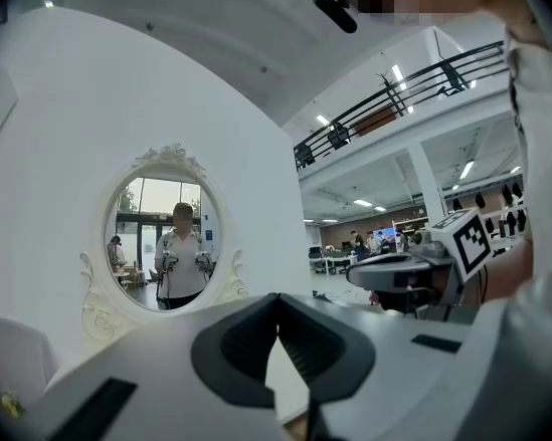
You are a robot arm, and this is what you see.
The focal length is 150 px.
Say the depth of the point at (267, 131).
The point at (267, 131) sits about 38.1 in away.
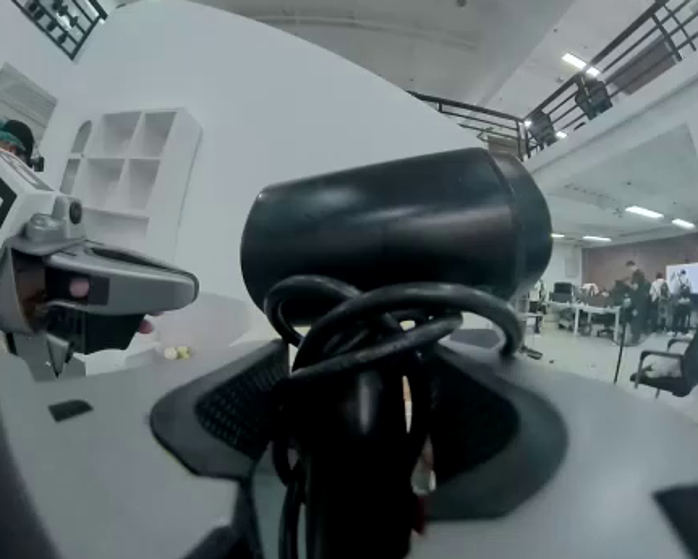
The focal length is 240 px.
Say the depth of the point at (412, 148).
The point at (412, 148) sits about 50.9 in away.
